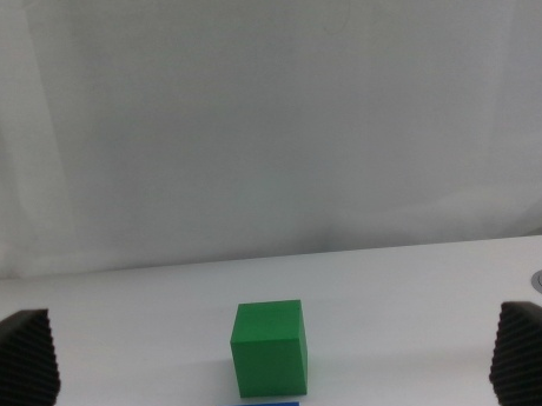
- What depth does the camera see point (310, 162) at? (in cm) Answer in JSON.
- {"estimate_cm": 58.3}
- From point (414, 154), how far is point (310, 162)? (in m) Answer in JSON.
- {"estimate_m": 0.112}
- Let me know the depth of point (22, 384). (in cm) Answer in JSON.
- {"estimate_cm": 10.4}
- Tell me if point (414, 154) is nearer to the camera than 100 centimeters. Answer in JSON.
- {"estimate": true}
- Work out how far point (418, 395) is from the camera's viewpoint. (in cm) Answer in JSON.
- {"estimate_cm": 37.9}
